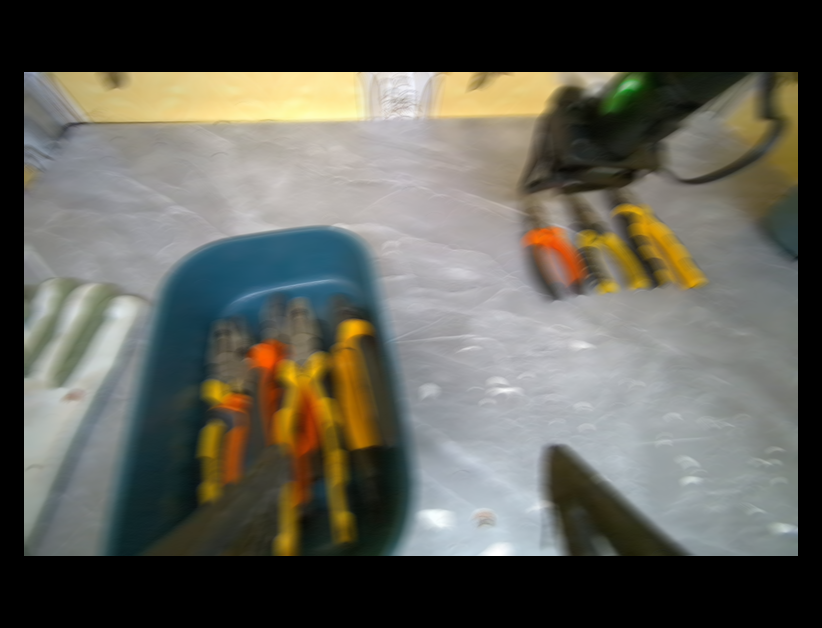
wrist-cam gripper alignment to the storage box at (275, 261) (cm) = left: 13.3 and up: 0.6
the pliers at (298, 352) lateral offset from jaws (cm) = left: 9.3
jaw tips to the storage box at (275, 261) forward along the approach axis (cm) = 18.8
